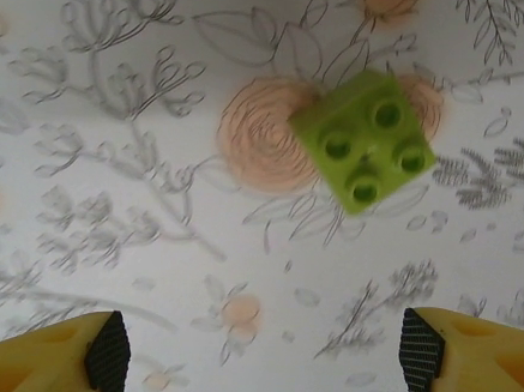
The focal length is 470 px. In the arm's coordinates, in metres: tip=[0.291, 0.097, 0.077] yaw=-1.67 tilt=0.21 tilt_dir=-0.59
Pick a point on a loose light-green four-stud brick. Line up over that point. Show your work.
Loose light-green four-stud brick: at (365, 139)
Spot straight below the gripper: (242, 212)
Gap right in the image: about 0.033 m
Gap up in the image: about 0.028 m
Image right, in the arm's axes = (cos(yaw), sin(yaw)) = (cos(-1.67), sin(-1.67)) = (-0.099, -0.995)
Image up, in the arm's axes = (-sin(yaw), cos(yaw)) = (0.995, -0.099)
Move = gap right * image right + gap up * image up = 0.033 * (-0.099, -0.995) + 0.028 * (0.995, -0.099) = (0.025, -0.036) m
New position = tip + move = (0.291, 0.097) + (0.025, -0.036) = (0.316, 0.061) m
Length of the move = sqrt(0.025^2 + (-0.036)^2) = 0.044 m
Lined up already (within 0.02 m)? 0.044 >= 0.02, so no
